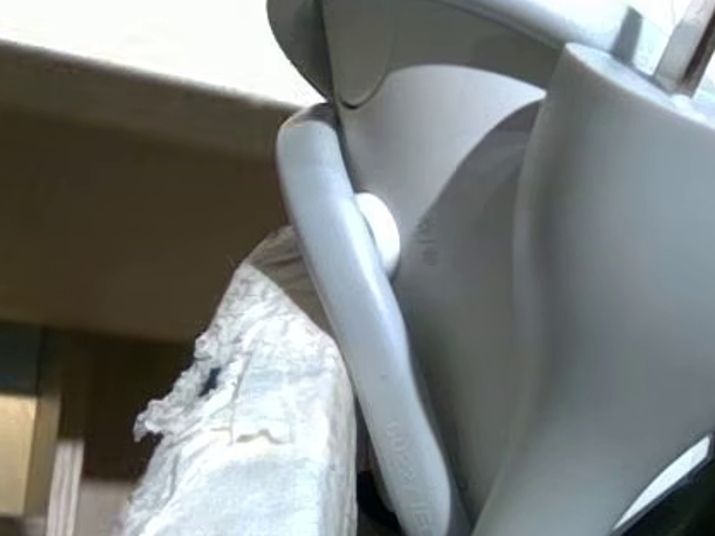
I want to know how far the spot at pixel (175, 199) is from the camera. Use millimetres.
About 447 mm

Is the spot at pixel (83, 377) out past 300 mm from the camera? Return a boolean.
True

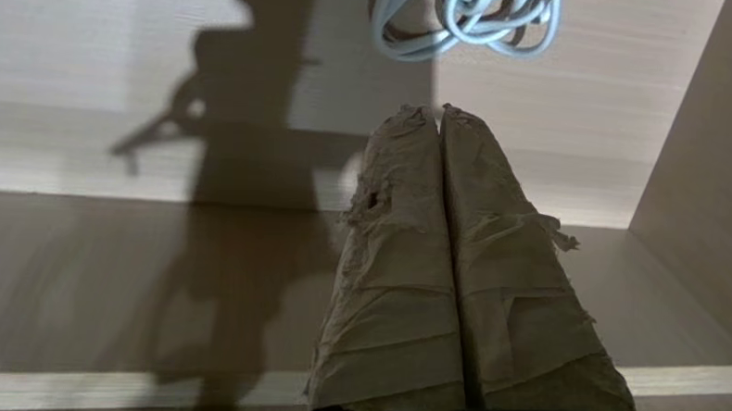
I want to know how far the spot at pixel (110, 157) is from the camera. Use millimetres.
About 307 mm

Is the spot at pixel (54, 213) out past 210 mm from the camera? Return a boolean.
True

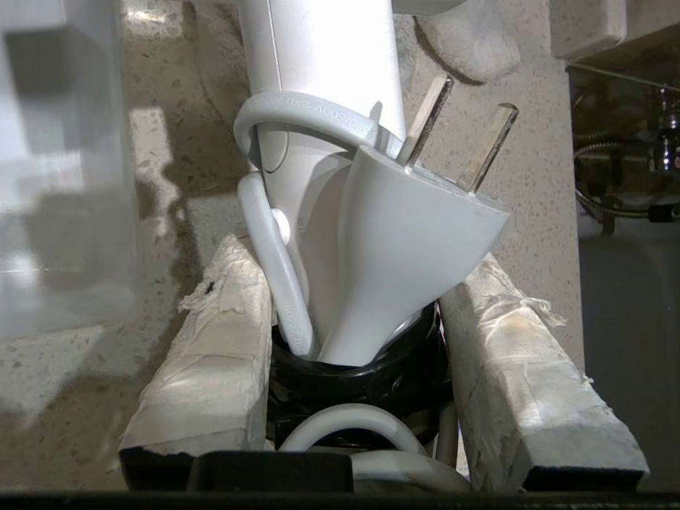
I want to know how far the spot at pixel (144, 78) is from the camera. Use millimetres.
About 190 mm

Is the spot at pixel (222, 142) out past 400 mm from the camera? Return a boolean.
False

